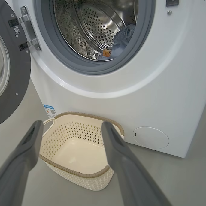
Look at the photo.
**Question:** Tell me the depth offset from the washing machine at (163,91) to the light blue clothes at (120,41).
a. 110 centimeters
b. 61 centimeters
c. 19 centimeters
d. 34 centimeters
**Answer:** c

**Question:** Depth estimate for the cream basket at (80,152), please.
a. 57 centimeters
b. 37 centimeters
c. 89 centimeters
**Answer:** a

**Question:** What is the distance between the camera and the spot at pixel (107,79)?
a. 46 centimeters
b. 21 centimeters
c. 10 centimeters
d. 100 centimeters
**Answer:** a

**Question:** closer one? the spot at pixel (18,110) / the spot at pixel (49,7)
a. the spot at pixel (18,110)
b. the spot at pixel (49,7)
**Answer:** b

